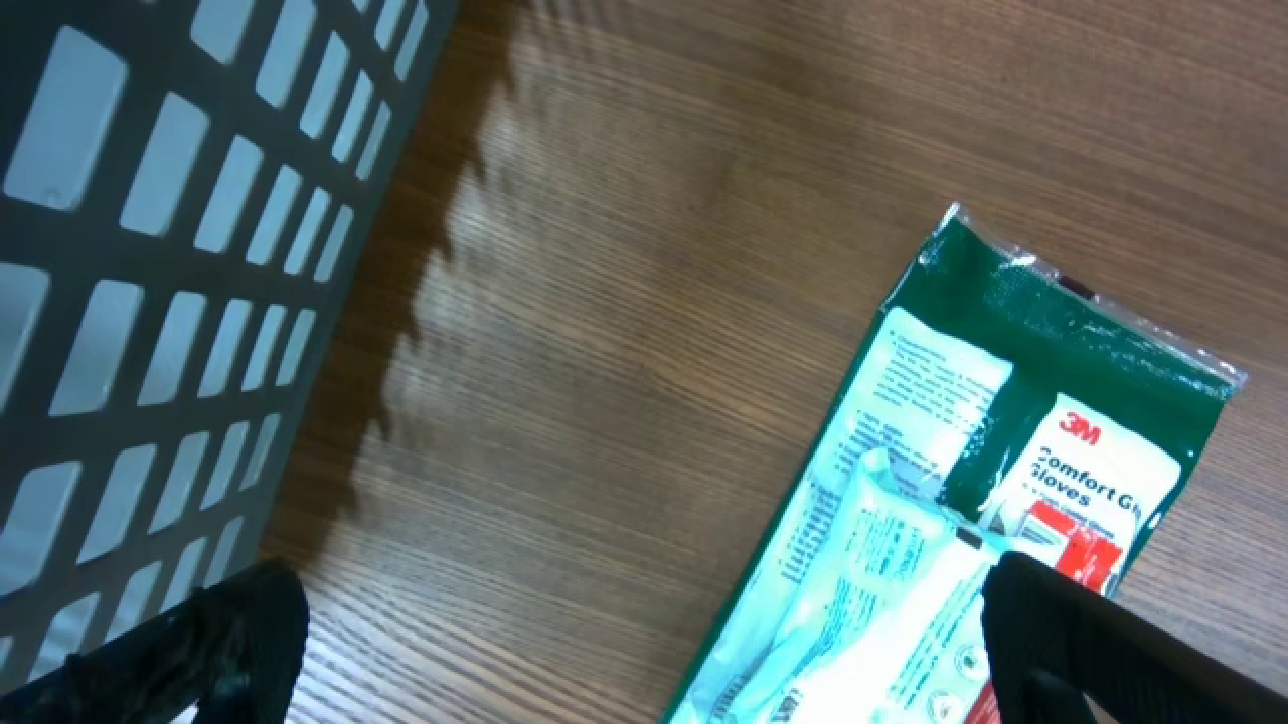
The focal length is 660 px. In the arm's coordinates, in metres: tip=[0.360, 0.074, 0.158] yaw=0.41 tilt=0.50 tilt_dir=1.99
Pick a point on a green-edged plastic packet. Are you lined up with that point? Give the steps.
Green-edged plastic packet: at (1031, 405)
Spot straight below the gripper: (644, 463)
Error right in the image ≈ 0.151 m
Error up in the image ≈ 0.026 m
Image right, in the arm's axes = (cos(yaw), sin(yaw)) = (cos(0.41), sin(0.41)) = (0.917, 0.399)
Image up, in the arm's axes = (-sin(yaw), cos(yaw)) = (-0.399, 0.917)
Move = error right × image right + error up × image up = 0.151 × (0.917, 0.399) + 0.026 × (-0.399, 0.917) = (0.128, 0.084) m
Goal = tip + move = (0.360, 0.074) + (0.128, 0.084) = (0.488, 0.158) m
Length of the move = √(0.128² + 0.084²) = 0.153 m
Lined up (within 0.02 m)? 0.153 ≥ 0.02, so no
